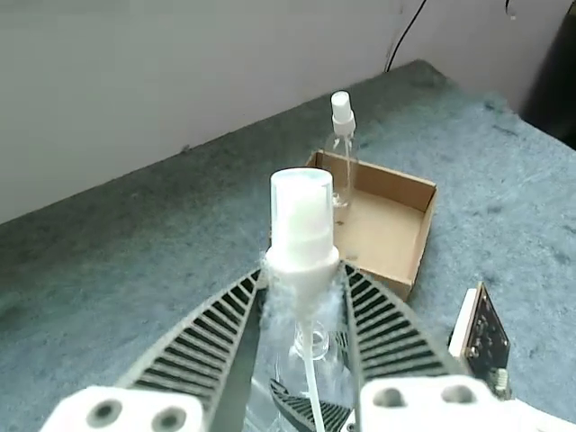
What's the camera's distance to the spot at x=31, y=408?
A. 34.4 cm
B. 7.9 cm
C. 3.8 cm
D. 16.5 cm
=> A
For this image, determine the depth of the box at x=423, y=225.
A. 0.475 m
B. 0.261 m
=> A
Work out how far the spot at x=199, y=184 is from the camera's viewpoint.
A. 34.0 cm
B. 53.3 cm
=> B
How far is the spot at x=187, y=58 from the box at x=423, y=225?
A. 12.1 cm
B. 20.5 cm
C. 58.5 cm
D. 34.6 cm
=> D
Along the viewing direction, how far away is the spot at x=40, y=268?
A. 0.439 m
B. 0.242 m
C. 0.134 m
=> A
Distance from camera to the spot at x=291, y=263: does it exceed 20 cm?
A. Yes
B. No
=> B
